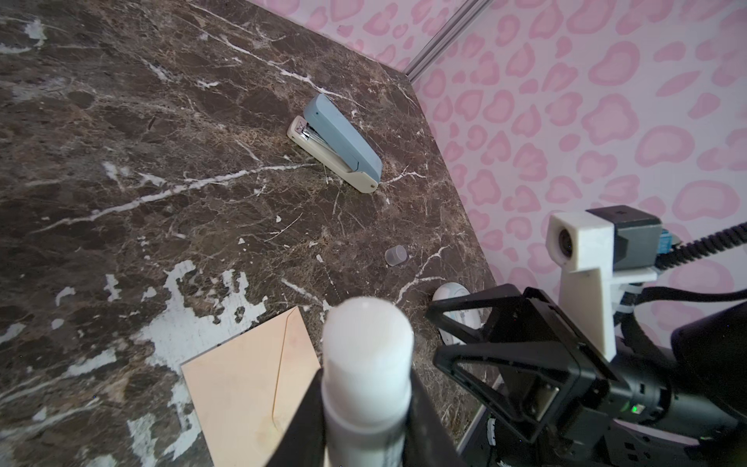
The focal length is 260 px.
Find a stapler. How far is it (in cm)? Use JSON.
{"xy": [323, 132], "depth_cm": 35.5}
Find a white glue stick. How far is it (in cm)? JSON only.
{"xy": [369, 337], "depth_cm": 6.4}
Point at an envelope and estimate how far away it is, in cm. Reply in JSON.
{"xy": [250, 378], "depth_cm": 23.8}
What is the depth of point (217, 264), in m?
0.256
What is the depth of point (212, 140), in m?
0.296
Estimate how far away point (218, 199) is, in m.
0.278
